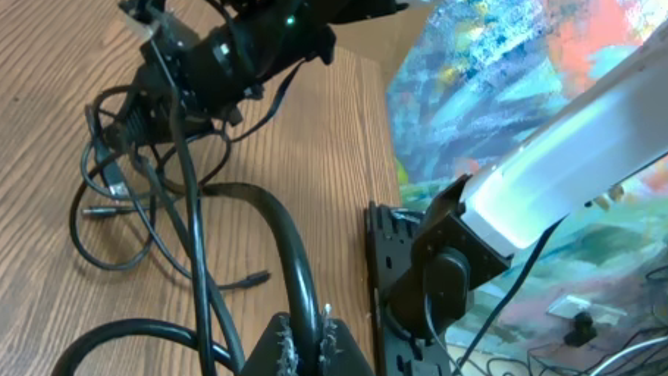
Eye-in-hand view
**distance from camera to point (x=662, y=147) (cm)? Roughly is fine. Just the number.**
29

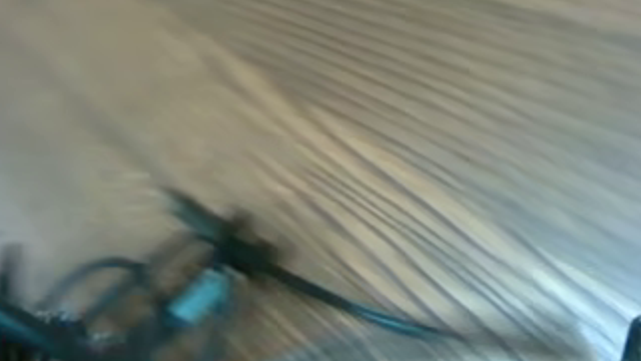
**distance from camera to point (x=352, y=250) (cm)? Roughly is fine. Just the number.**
29

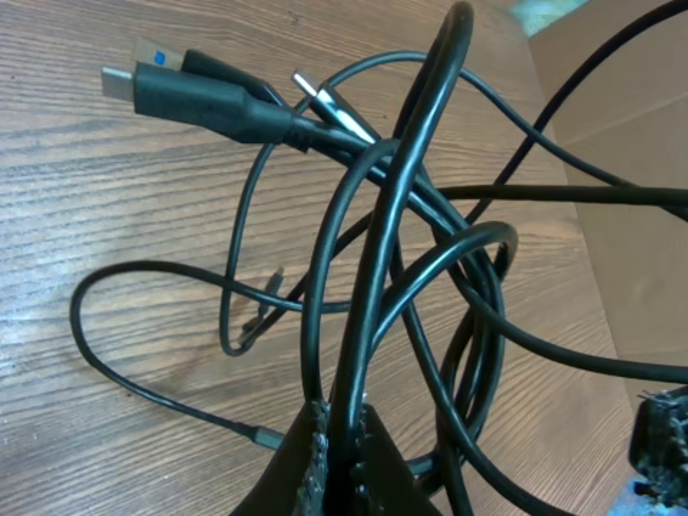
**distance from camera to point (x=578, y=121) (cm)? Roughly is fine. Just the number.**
81

